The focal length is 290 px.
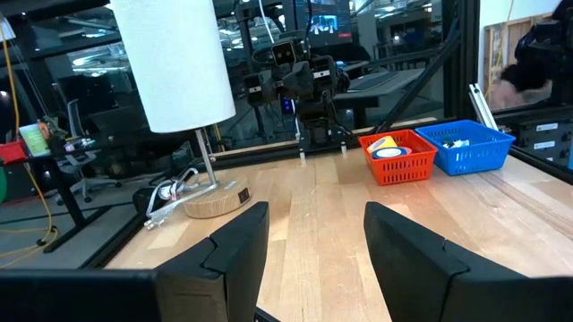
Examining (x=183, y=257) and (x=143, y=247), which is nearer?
(x=183, y=257)

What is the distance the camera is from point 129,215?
9.241 ft

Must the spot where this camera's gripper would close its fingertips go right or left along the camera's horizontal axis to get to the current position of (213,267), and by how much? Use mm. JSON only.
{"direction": "left", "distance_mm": 26}

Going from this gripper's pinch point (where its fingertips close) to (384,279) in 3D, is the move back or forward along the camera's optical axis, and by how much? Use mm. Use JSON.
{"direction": "back", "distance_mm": 22}

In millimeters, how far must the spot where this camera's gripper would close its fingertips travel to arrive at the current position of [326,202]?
408

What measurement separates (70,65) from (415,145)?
3968 mm

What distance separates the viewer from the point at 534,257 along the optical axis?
306 millimetres

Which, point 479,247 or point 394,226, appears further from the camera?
point 479,247

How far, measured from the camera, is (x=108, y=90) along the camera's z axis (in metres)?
3.40

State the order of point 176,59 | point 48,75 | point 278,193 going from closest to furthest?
1. point 176,59
2. point 278,193
3. point 48,75

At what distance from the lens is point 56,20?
3.12m

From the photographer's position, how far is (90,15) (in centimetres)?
318.5

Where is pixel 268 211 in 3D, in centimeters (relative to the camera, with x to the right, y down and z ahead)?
(-0.7, 1.6, 9.9)

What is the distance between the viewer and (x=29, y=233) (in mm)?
2860

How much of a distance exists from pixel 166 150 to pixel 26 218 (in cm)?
193.1

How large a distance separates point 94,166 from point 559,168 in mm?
4104

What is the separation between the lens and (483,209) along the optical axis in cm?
40.1

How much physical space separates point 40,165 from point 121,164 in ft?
2.36

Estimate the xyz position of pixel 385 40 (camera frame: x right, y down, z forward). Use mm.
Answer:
(806, -1035, 2411)

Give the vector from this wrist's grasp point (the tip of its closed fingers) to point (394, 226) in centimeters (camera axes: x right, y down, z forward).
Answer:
(2.0, -0.1, -2.7)

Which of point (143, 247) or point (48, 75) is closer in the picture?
point (143, 247)

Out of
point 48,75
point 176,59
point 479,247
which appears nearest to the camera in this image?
point 479,247

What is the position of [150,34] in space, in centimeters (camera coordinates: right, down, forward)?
(-20.5, -19.3, 42.6)

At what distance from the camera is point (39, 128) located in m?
2.15

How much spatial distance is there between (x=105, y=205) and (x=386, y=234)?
376.3 centimetres

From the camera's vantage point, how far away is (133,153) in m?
3.10

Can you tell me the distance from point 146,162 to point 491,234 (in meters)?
3.42
